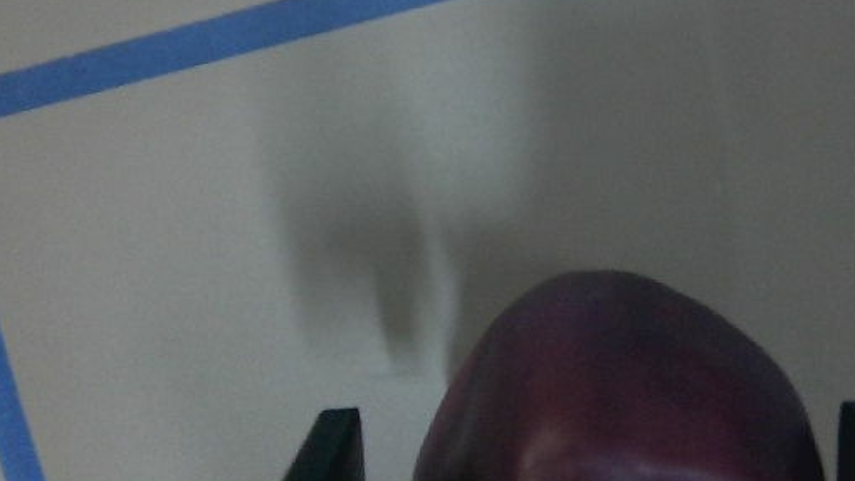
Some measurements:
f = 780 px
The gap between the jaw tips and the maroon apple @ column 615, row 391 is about 22 millimetres.
